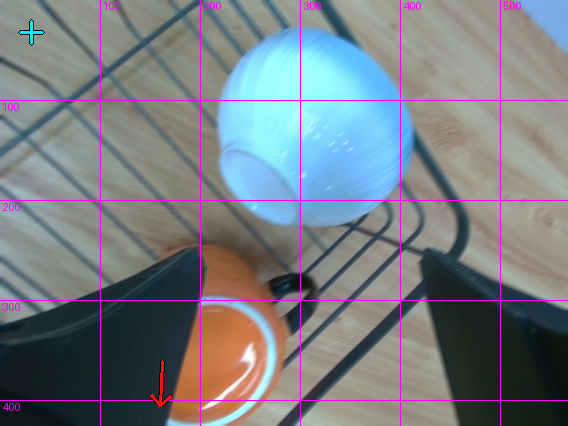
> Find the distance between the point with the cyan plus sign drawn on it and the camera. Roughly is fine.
25 cm
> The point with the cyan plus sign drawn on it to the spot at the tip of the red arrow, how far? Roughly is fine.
25 cm
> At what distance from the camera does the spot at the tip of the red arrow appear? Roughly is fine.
11 cm
